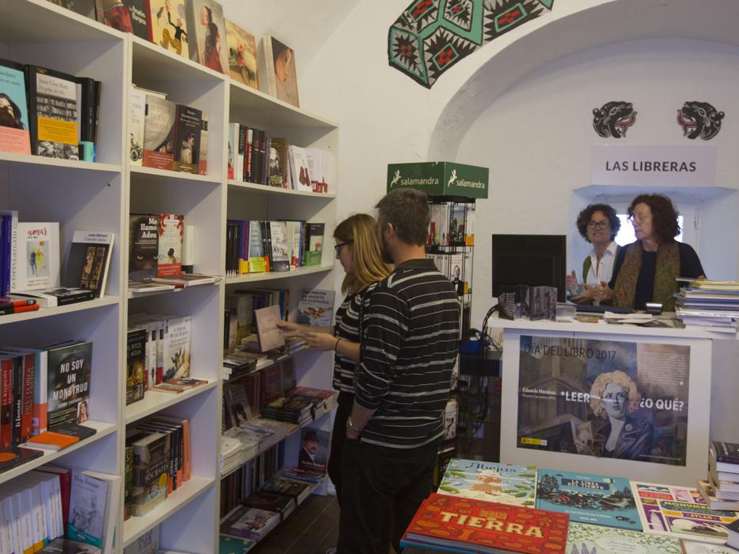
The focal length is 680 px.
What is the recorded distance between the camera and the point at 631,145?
479 centimetres

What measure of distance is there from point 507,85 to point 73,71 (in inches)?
135

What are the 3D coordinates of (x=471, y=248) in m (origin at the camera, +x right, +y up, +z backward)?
(0.60, 0.17, -4.00)

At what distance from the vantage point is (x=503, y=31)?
416 cm

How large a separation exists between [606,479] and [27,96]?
218 centimetres

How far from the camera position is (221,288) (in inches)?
113

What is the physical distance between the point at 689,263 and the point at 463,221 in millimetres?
1992

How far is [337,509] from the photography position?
4033 millimetres

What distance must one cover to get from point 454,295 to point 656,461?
4.49ft

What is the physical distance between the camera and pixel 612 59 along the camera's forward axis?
4.77 m

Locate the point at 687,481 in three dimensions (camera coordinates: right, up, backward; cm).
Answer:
(143, -92, -304)

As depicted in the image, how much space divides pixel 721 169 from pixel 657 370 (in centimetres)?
228

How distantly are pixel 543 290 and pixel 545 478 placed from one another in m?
1.13

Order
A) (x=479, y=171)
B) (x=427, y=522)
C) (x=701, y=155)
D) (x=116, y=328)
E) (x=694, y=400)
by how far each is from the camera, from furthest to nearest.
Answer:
(x=701, y=155) > (x=479, y=171) > (x=694, y=400) > (x=116, y=328) > (x=427, y=522)

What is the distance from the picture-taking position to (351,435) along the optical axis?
8.47 ft

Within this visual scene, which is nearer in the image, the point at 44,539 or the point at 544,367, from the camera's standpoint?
the point at 44,539

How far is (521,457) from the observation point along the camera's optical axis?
321cm

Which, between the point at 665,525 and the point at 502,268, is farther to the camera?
the point at 502,268

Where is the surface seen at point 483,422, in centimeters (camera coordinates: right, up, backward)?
(86, -109, -507)

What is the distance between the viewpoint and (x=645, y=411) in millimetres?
3090

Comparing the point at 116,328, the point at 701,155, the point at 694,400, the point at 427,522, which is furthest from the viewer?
the point at 701,155

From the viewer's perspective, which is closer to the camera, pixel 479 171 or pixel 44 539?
pixel 44 539

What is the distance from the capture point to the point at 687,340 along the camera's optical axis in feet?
10.1
